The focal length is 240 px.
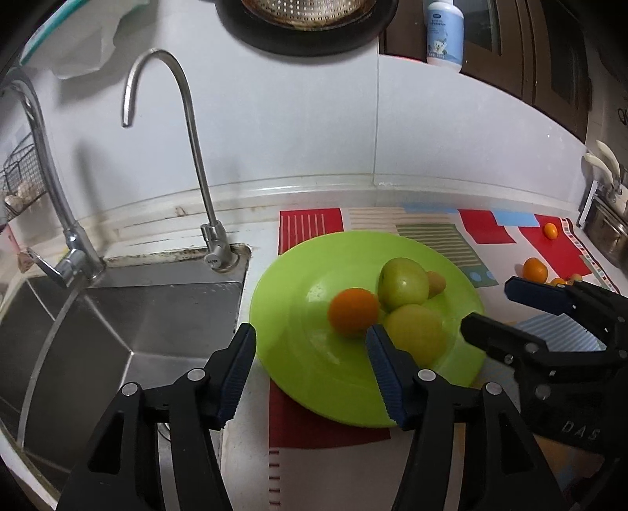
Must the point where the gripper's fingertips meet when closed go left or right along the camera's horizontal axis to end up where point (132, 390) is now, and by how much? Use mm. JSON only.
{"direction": "left", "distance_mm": 62}

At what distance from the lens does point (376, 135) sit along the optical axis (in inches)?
11.69

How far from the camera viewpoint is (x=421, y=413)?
0.06 metres

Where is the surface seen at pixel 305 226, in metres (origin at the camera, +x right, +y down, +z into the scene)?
(-0.008, -0.054, 0.319)

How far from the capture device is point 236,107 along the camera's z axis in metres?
0.26

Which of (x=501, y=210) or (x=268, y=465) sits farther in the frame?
(x=501, y=210)

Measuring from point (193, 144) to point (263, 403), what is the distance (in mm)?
243

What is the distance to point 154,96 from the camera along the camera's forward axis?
8.72 inches

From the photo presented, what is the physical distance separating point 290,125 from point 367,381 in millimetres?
307

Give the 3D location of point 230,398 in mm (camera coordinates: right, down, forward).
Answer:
(-29, 47, 74)

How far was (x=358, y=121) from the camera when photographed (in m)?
0.28

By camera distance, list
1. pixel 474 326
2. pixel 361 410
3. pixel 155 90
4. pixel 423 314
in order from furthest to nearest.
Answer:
pixel 155 90 → pixel 423 314 → pixel 361 410 → pixel 474 326

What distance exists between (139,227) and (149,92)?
23.2 centimetres

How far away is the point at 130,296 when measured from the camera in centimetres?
27.2

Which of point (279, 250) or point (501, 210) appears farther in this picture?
point (501, 210)

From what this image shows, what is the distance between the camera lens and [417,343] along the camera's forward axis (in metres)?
0.15

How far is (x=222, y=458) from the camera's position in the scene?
12.0 cm

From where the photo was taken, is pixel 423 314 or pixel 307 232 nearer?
pixel 423 314

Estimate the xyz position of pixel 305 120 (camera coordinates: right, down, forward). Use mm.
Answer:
(-7, -196, 280)

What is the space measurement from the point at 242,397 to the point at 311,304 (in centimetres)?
10.4

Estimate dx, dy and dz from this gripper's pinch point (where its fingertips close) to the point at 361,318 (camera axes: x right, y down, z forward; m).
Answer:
(0.038, 0.004, 0.045)

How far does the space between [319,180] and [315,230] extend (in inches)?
3.24

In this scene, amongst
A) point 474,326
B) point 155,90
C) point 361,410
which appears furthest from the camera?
point 155,90

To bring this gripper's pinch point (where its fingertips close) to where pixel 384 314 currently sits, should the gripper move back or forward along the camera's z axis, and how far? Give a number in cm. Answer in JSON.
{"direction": "forward", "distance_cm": 7.1}

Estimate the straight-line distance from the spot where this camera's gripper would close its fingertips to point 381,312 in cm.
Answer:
9.5

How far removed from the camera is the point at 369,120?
0.28 m

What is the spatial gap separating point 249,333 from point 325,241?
0.595 feet
